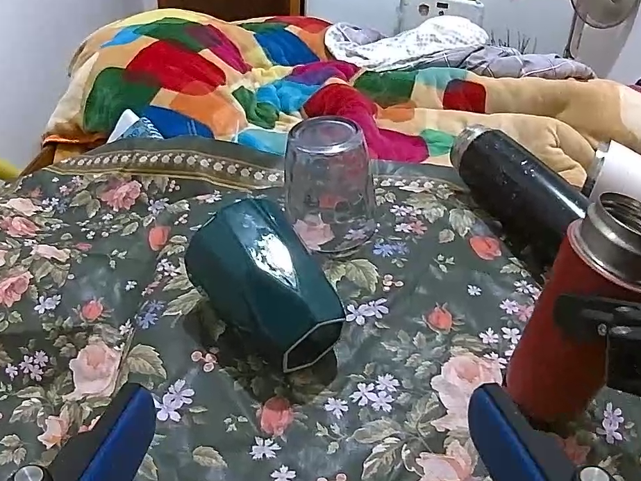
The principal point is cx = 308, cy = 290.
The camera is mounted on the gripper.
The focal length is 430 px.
> Taking the camera as the origin, where is the dark green faceted cup? Express it as x, y, z in cm along x right, y down, z forward.
(-3.4, -0.7, 22.4)
